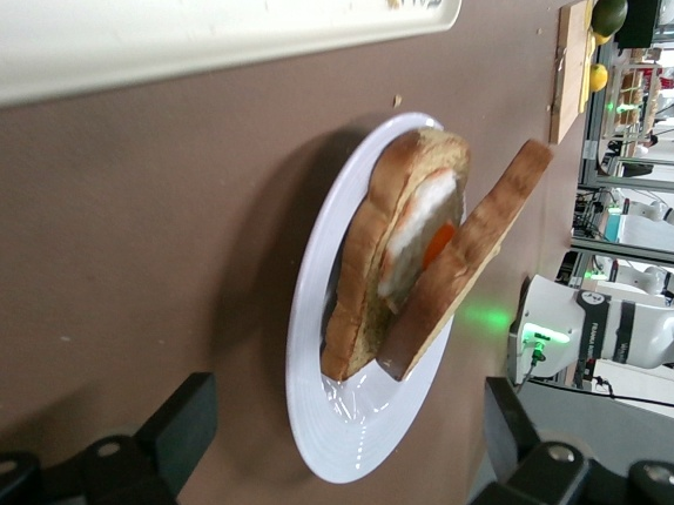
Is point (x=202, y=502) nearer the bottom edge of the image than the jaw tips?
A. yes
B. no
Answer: A
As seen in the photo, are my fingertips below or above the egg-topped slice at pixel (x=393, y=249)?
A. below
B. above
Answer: A
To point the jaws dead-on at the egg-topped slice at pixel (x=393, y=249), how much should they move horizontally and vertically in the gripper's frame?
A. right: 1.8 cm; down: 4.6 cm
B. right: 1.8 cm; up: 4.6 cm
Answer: B
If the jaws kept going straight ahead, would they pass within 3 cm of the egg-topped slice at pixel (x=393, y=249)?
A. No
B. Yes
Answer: A
